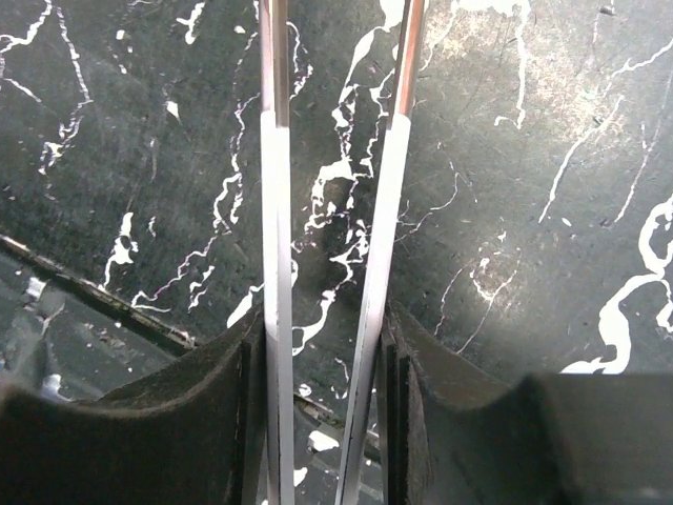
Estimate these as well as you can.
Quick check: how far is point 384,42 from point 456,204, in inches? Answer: 2.7 inches
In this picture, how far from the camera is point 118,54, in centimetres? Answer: Close to 19.0 centimetres.
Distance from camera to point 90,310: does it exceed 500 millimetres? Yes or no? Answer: No
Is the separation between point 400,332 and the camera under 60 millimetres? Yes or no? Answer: No
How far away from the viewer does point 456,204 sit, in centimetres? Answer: Close to 18.7 centimetres.
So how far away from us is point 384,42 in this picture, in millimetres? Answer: About 173 millimetres from the camera.
